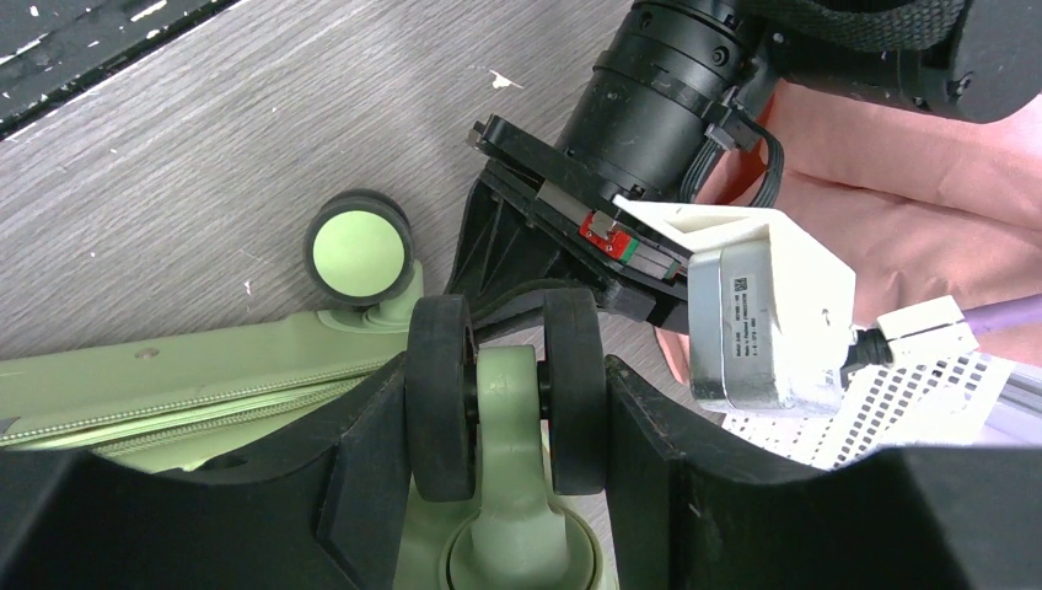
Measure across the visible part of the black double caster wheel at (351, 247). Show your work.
Real size ≈ 5.2 cm
Endpoints: (305, 247), (412, 247)
Size in pixels = 412 - 305 = 107 px
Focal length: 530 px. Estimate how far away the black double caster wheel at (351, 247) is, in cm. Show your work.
Depth = focal length · real size / size in pixels = 530 · 5.2 / 107 = 25.8 cm
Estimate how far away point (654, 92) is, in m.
0.17
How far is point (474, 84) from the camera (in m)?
0.31
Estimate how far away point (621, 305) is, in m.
0.17
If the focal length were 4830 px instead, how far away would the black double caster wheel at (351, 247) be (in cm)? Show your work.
Depth = focal length · real size / size in pixels = 4830 · 5.2 / 107 = 234.7 cm
